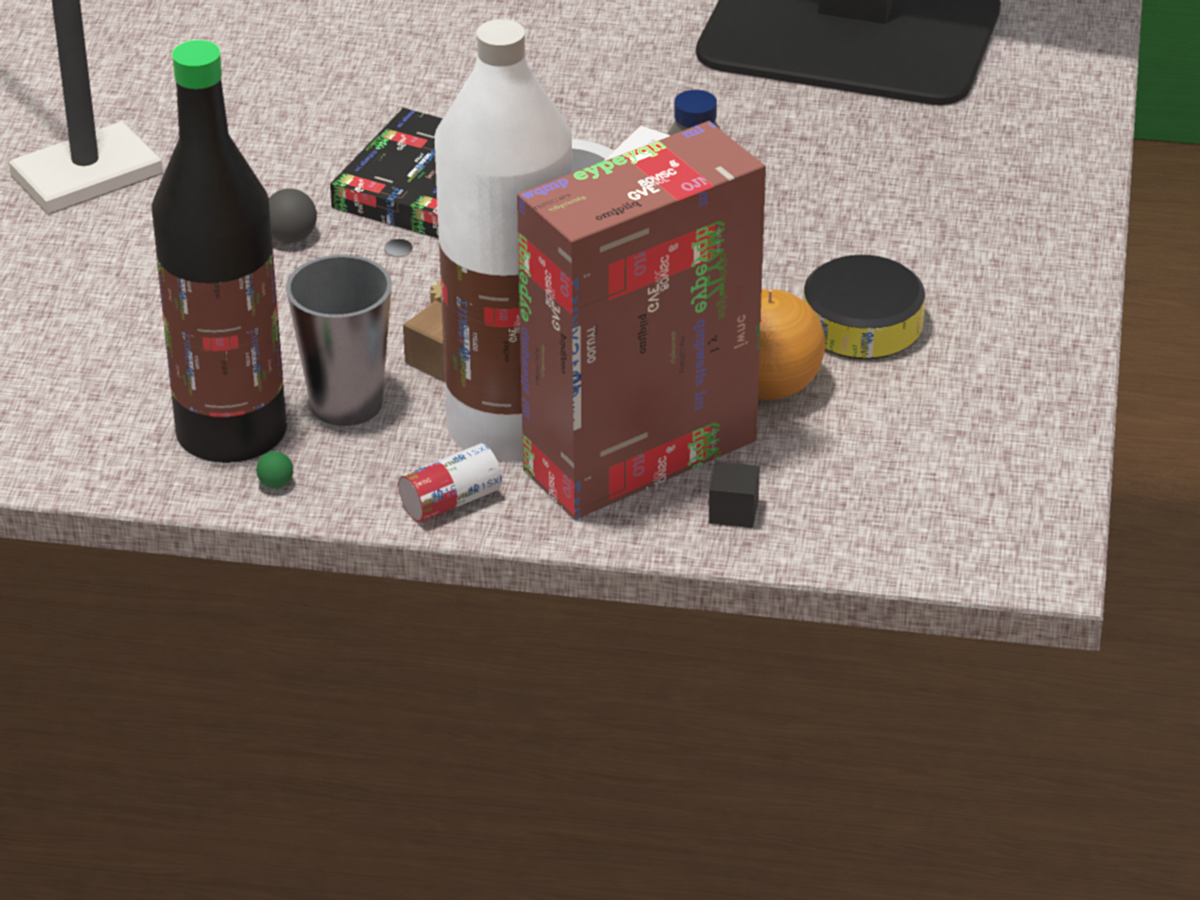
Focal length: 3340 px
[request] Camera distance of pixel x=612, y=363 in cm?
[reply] Approx. 214 centimeters
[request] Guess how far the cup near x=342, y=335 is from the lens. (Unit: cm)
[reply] Approx. 222 centimeters
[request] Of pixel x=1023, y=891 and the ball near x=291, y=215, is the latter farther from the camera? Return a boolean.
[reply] False
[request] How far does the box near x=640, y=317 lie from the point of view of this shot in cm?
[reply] Approx. 213 centimeters
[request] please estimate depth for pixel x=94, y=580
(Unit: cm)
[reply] Approx. 329 centimeters
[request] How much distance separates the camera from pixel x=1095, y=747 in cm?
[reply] Approx. 311 centimeters
